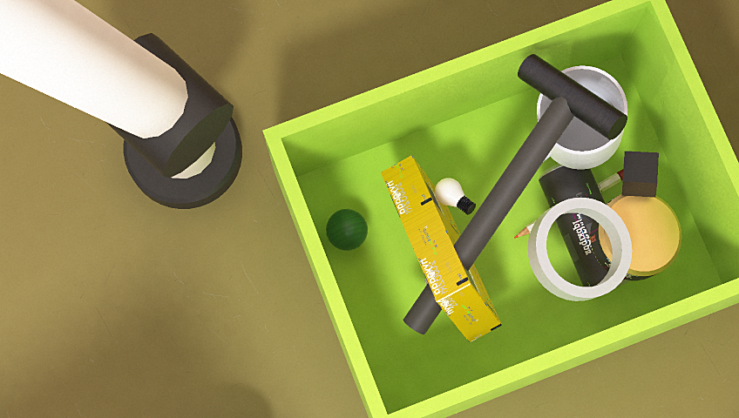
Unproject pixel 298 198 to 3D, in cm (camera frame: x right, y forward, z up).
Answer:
(-6.5, 134.4, 1.0)

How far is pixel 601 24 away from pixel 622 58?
0.152m

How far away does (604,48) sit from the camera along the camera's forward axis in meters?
1.492

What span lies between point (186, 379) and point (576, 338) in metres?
0.398

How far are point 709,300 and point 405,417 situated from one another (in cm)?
29.6

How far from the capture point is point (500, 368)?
1.478 metres

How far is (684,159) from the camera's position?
4.804 feet

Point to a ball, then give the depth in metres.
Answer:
[347,229], 1.465 metres

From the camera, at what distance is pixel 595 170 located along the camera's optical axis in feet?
4.989

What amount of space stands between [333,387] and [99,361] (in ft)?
0.784

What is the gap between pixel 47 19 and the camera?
0.947 m

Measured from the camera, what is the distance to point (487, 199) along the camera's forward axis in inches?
53.37

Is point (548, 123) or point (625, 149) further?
point (625, 149)

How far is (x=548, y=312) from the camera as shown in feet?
4.888

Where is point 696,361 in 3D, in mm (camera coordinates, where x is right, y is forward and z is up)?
(332, 1482, -155)

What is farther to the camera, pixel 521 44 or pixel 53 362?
pixel 53 362

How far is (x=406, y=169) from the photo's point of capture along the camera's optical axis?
1.431 metres

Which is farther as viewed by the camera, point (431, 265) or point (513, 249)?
point (513, 249)
